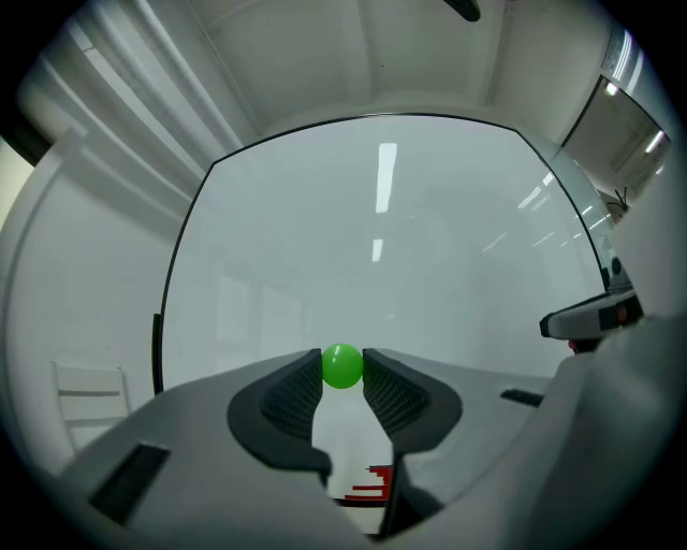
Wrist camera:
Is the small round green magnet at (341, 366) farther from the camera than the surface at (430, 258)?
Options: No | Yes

No

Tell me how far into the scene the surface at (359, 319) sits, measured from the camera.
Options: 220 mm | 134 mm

220 mm

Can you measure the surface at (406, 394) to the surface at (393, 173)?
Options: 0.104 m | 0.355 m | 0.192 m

0.355 m

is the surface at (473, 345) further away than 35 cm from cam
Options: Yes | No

No

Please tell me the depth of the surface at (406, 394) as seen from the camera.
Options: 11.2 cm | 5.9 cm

5.9 cm

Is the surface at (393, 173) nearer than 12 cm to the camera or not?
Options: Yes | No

No

